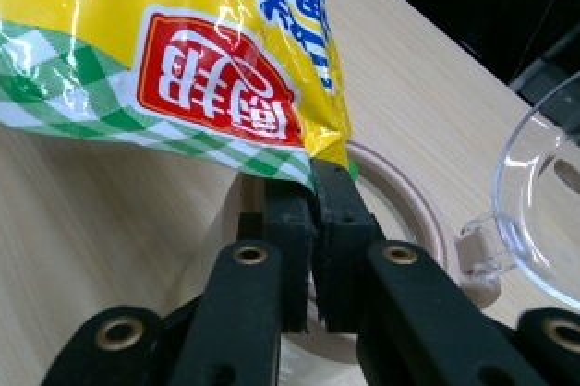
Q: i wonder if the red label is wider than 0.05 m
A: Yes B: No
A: B: No
